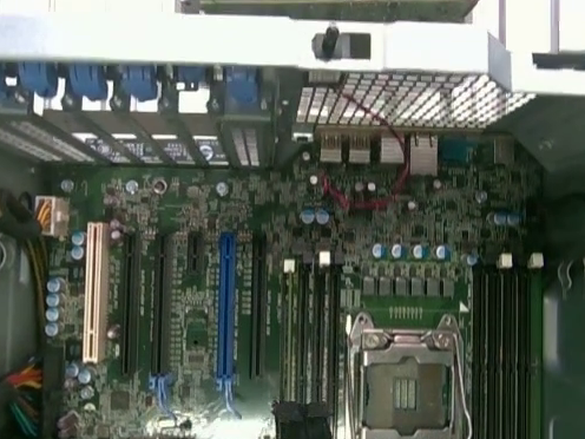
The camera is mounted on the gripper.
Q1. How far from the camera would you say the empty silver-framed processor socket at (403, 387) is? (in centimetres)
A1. 30

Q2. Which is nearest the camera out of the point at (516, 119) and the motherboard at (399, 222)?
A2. point at (516, 119)

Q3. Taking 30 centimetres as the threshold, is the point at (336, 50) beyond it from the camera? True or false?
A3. false

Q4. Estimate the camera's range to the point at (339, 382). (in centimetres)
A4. 30

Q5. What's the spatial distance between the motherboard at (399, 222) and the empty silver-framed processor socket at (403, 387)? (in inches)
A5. 4

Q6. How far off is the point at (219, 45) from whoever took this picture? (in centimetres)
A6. 16

